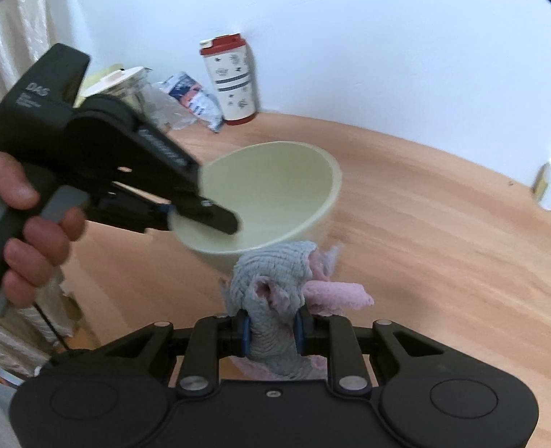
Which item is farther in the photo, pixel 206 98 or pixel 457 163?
pixel 206 98

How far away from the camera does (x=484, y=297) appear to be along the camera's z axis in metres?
0.199

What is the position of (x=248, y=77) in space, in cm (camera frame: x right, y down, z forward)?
(-5.1, -28.8, 47.0)

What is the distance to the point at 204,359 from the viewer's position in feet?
0.211

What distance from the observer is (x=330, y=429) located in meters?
0.040

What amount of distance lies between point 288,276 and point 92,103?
122 millimetres

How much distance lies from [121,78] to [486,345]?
2.303 ft

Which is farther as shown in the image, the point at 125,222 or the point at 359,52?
the point at 359,52

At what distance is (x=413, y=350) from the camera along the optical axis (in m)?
0.071

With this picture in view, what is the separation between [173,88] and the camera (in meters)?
0.461

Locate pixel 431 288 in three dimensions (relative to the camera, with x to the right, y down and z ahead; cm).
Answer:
(15.0, 5.9, 22.3)

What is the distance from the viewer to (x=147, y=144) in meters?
0.120

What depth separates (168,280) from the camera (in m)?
0.278

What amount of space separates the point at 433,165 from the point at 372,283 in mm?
226

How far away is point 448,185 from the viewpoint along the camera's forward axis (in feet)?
1.018

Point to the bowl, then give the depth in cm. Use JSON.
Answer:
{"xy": [274, 195], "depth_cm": 23.1}

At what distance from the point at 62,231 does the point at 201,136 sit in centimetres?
44.8

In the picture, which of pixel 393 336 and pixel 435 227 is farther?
pixel 435 227
